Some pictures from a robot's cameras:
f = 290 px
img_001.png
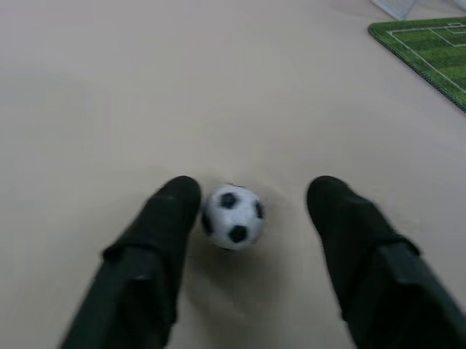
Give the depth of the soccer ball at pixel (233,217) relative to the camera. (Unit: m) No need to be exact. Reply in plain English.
Roughly 0.09 m.
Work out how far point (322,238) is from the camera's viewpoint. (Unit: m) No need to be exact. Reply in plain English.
It's about 0.10 m away.
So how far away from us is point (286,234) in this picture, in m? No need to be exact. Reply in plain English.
I'd estimate 0.10 m.
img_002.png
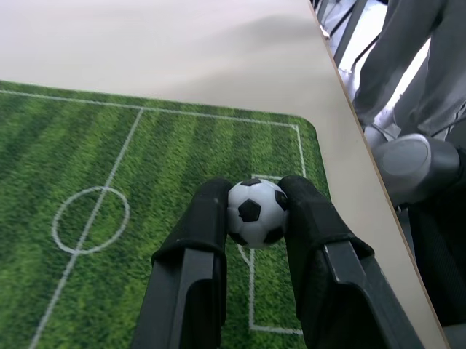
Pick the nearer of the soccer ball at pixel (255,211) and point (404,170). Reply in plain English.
Should be the soccer ball at pixel (255,211).
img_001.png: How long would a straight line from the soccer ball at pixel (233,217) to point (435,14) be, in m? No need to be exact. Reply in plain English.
It comes to 0.30 m.
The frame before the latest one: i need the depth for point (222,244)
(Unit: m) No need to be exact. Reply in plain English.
Close to 0.09 m.
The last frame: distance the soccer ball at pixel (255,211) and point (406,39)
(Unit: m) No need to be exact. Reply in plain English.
Around 1.05 m.
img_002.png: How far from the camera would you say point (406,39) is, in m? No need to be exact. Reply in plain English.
Point (406,39) sits about 0.88 m away.
